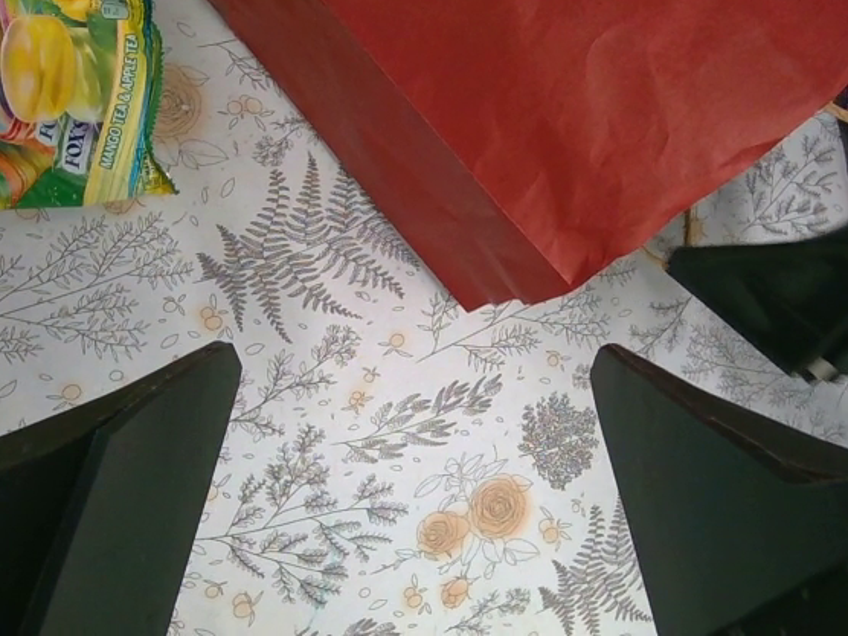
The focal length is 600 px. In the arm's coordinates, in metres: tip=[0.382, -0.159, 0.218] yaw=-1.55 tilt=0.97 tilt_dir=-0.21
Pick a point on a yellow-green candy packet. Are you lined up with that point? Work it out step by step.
Yellow-green candy packet: pixel (49, 48)
Where the gripper would land, going straight down: (304, 330)
Gap right in the picture: about -0.127 m
Gap up in the picture: about 0.136 m
Picture right, in the arm's axes = (cos(yaw), sin(yaw)) = (cos(-1.55), sin(-1.55)) = (0.021, -1.000)
Picture up, in the arm's axes = (-sin(yaw), cos(yaw)) = (1.000, 0.021)
Move = gap right * picture right + gap up * picture up = -0.127 * (0.021, -1.000) + 0.136 * (1.000, 0.021) = (0.133, 0.130) m
Goal = tip + move = (0.382, -0.159) + (0.133, 0.130) = (0.515, -0.029) m
Length of the move = sqrt(0.133^2 + 0.130^2) = 0.186 m
Lined up (within 0.02 m)? 0.186 >= 0.02, so no
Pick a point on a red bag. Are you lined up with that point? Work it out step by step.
Red bag: pixel (534, 78)
Where the gripper would land, going straight down: (304, 330)
Gap right in the picture: about 0.067 m
Gap up in the picture: about 0.101 m
Picture right, in the arm's axes = (cos(yaw), sin(yaw)) = (cos(-1.55), sin(-1.55)) = (0.021, -1.000)
Picture up, in the arm's axes = (-sin(yaw), cos(yaw)) = (1.000, 0.021)
Move = gap right * picture right + gap up * picture up = 0.067 * (0.021, -1.000) + 0.101 * (1.000, 0.021) = (0.102, -0.065) m
Goal = tip + move = (0.382, -0.159) + (0.102, -0.065) = (0.484, -0.224) m
Length of the move = sqrt(0.102^2 + (-0.065)^2) = 0.121 m
Lined up (within 0.02 m)? 0.121 >= 0.02, so no
